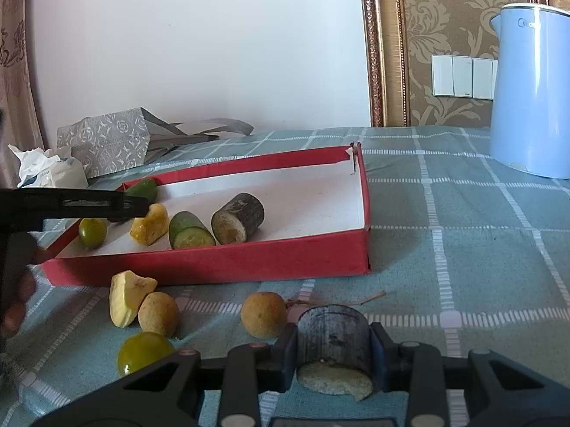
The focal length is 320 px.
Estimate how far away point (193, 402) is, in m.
0.07
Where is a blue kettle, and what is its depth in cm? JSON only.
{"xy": [555, 94], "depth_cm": 30.0}
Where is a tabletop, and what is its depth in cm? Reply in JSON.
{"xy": [495, 254], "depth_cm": 22.4}
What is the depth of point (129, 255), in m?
0.20
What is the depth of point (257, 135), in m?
0.61
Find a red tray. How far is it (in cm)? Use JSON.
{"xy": [256, 259], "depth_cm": 20.6}
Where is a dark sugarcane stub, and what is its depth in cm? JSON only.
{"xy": [333, 337], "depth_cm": 12.2}
